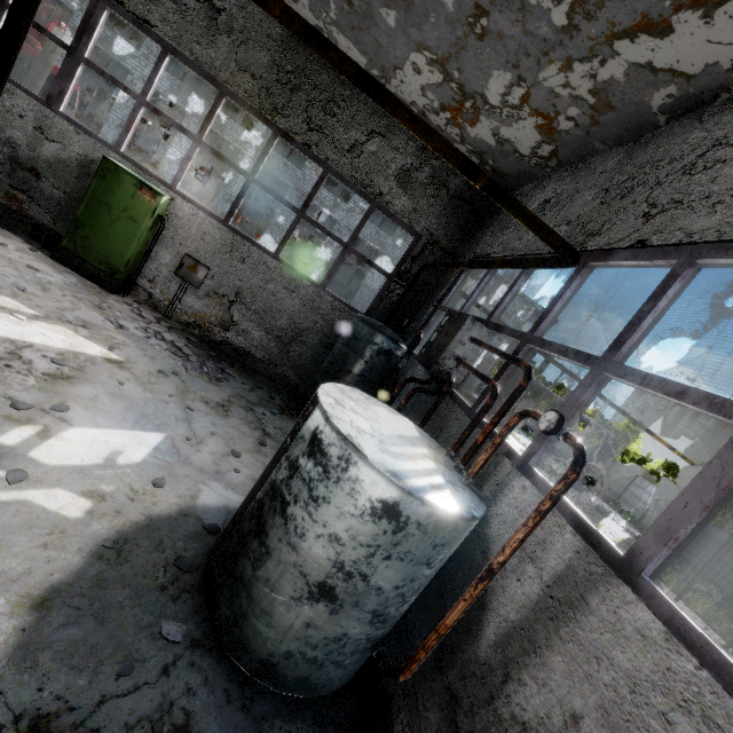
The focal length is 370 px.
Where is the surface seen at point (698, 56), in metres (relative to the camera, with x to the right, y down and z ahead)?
(3.28, -3.07, 3.63)

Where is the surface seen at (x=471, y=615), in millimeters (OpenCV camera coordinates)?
(871, 2070, 3045)

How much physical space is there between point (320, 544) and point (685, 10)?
18.8ft

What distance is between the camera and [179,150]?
28344mm

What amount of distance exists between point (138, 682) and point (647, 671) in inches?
128

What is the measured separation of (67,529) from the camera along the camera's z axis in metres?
3.23

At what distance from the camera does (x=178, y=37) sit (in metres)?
7.52

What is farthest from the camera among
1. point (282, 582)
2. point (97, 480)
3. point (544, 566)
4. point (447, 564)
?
point (97, 480)

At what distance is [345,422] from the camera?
317 cm

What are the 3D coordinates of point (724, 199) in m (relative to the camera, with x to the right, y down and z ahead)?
(3.06, -1.42, 3.13)

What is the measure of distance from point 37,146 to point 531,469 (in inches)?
436

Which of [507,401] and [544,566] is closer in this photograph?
[544,566]

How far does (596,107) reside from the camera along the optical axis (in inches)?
193

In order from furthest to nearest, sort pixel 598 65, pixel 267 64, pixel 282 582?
pixel 267 64 → pixel 598 65 → pixel 282 582

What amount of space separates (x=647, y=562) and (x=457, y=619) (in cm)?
145

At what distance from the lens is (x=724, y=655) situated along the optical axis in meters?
1.75

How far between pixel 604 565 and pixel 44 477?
479 cm

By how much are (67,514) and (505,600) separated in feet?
12.7

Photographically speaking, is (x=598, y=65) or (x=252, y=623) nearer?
(x=252, y=623)

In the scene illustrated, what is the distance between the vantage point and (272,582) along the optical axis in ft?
9.89

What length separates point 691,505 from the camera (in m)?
2.18

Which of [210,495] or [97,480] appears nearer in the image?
[97,480]

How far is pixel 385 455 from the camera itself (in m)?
3.05
